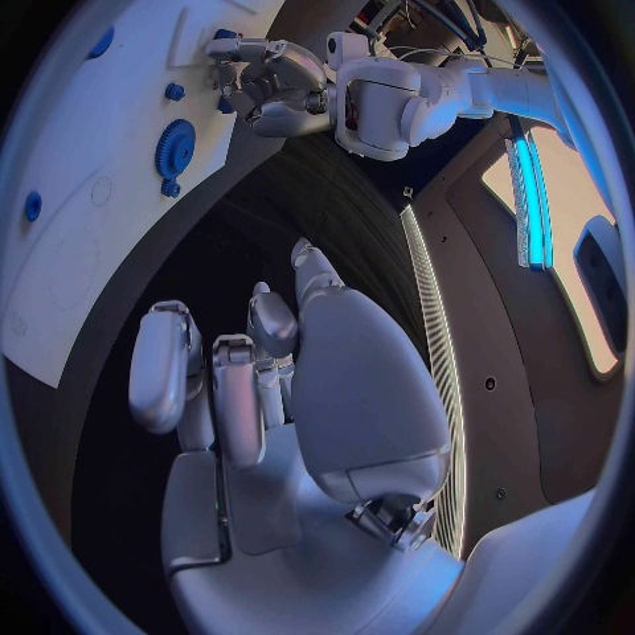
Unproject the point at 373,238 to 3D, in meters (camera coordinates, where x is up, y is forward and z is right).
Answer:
(0.586, 1.549, 0.569)

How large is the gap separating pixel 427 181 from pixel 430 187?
10.6cm

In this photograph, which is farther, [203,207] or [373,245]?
[373,245]

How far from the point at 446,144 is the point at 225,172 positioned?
129.06 inches

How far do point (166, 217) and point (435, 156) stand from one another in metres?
3.356

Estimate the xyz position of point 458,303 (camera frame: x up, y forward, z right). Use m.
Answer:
(0.103, 1.359, 1.380)

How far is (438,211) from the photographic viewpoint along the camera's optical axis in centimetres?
193.5

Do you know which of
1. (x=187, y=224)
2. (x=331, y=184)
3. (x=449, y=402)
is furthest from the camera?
(x=331, y=184)

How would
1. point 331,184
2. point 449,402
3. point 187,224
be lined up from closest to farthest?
point 187,224 → point 449,402 → point 331,184

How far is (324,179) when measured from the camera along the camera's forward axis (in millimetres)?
1407

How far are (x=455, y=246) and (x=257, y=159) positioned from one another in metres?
2.107

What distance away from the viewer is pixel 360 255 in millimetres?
1272

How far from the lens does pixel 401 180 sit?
2.281 m

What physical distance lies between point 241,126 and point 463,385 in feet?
5.673

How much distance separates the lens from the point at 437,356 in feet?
4.503

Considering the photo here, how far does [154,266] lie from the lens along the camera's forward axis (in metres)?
0.228

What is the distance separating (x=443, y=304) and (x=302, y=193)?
1540 millimetres

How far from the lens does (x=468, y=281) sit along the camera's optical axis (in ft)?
4.328

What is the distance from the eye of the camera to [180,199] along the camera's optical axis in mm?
211

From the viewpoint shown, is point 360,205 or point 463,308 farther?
point 360,205

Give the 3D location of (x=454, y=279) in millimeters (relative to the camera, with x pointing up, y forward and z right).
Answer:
(305, 1469, 1445)

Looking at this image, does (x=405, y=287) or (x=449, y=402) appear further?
(x=405, y=287)

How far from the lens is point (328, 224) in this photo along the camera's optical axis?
115.4 centimetres
